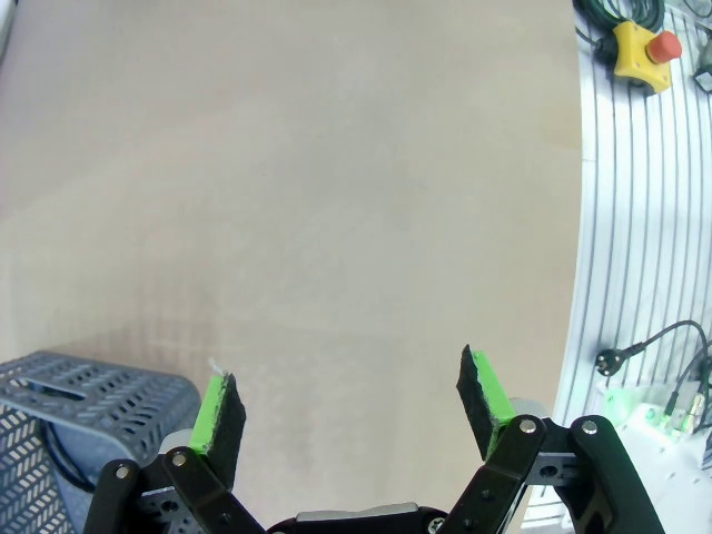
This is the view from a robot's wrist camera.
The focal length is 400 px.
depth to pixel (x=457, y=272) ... 0.301 m
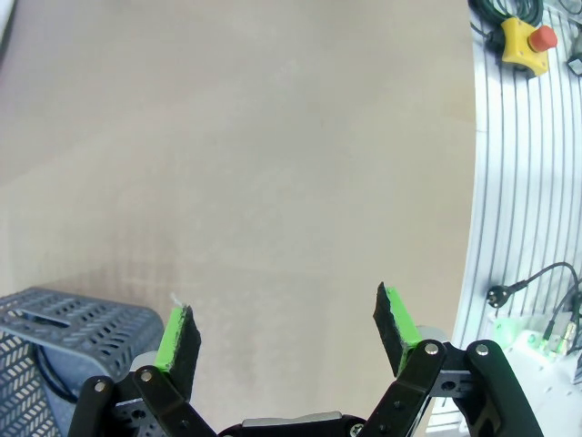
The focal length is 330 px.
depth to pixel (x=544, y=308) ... 0.458 m
